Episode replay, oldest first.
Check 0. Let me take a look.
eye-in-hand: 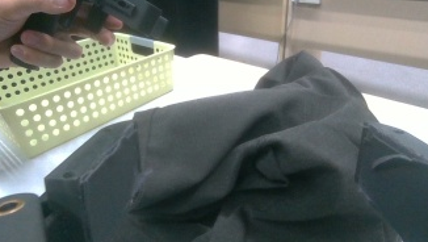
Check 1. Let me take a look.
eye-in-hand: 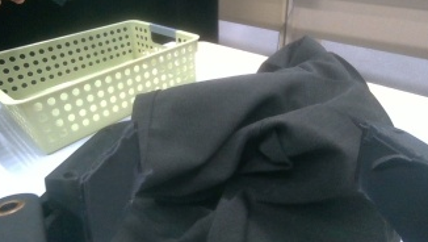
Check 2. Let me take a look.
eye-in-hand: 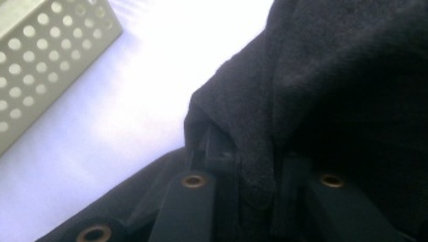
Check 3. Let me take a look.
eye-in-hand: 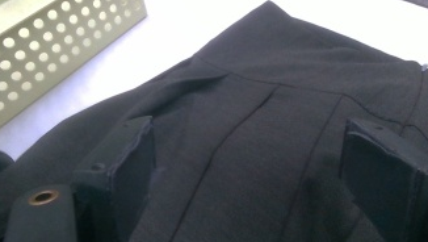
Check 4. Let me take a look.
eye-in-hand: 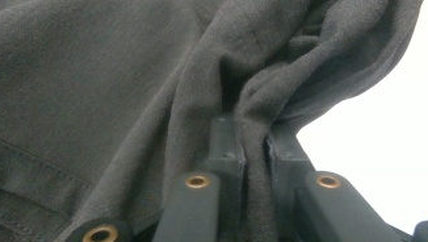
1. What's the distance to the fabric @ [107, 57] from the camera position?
It's roughly 16.7 cm from the lens.
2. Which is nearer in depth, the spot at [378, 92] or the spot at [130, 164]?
Closer: the spot at [130, 164]
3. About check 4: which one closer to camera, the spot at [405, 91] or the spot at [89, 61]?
The nearer one is the spot at [89, 61].
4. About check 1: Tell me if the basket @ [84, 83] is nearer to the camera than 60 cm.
Yes.
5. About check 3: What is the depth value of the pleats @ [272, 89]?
23.7 cm from the camera.
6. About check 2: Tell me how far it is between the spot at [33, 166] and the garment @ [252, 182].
Straight line: 24.8 cm.
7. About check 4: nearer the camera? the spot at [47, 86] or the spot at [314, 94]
Closer: the spot at [314, 94]
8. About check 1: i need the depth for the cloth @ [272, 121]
That's 17.8 cm.
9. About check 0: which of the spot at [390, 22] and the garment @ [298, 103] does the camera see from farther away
The spot at [390, 22] is the more distant one.
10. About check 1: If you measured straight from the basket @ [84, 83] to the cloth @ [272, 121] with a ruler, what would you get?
27.5 cm or so.
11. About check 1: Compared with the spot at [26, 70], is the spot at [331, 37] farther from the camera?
Yes.
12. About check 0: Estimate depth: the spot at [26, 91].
Close to 49.4 cm.
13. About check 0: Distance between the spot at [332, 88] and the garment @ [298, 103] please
Straight line: 3.7 cm.
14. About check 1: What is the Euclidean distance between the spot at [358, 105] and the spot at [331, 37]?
Looks like 158.8 cm.
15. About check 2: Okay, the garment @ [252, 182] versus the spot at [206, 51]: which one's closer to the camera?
That would be the garment @ [252, 182].
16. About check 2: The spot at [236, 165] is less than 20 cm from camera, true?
Yes.
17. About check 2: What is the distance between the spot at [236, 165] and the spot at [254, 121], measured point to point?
About 1.4 cm, straight-line.
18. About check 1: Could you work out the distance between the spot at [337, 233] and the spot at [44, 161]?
My estimate is 33.8 cm.
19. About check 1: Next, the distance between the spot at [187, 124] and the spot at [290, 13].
Estimated: 166.0 cm.
